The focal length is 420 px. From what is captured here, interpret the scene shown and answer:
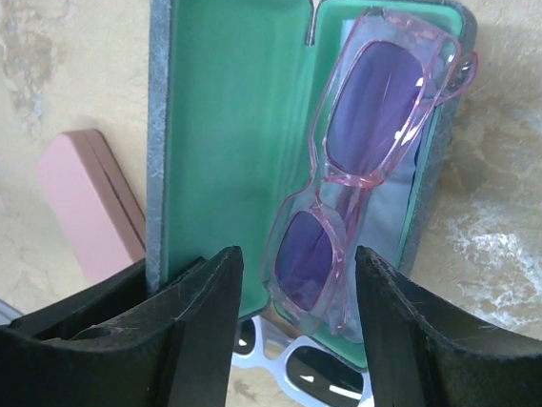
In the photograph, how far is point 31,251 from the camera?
462 millimetres

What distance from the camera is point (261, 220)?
0.668 ft

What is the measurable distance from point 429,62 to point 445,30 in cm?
1.2

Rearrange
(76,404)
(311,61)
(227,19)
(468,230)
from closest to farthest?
(76,404) < (227,19) < (311,61) < (468,230)

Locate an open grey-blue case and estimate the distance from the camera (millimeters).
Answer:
(223, 125), 173 millimeters

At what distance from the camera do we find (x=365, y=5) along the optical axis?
0.156 m

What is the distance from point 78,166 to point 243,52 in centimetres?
21.2

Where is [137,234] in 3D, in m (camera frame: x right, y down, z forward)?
(-0.104, 0.024, 0.331)

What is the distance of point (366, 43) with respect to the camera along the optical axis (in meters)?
0.153

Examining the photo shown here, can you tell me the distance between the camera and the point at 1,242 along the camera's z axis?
496 mm

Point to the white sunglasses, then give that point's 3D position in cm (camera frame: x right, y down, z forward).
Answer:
[317,376], at (2.9, 10.8, 25.6)

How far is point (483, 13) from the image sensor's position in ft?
0.592

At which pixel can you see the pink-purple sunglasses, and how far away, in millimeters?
(366, 143), 159 millimeters

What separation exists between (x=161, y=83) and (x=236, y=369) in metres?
0.251

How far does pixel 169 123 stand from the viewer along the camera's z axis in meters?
0.155

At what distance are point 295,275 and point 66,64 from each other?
0.923 feet

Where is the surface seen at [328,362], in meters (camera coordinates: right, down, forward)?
(0.036, 0.098, 0.253)

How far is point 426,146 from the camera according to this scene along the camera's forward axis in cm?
14.7

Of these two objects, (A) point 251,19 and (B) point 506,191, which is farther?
(B) point 506,191

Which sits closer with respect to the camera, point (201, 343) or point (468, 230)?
point (201, 343)
